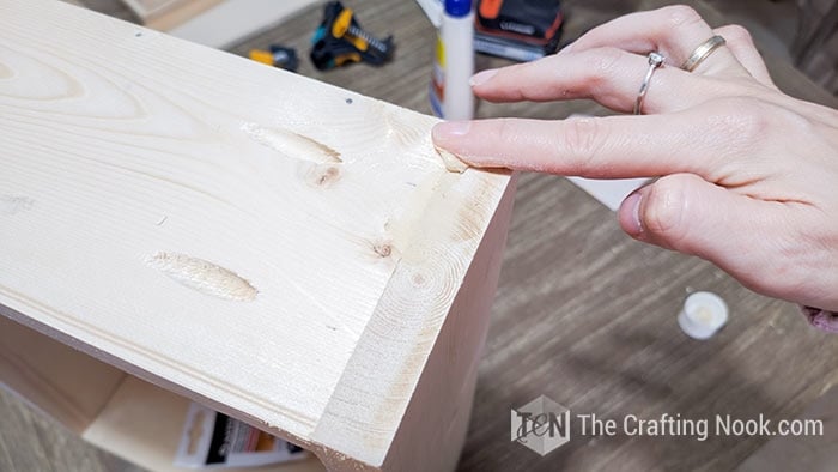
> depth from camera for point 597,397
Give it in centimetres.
33 centimetres or so.
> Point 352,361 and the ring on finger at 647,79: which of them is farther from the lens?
Looks like the ring on finger at 647,79.
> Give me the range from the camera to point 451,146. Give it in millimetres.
212 millimetres, roughly.
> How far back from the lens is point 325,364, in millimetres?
About 190 millimetres from the camera.
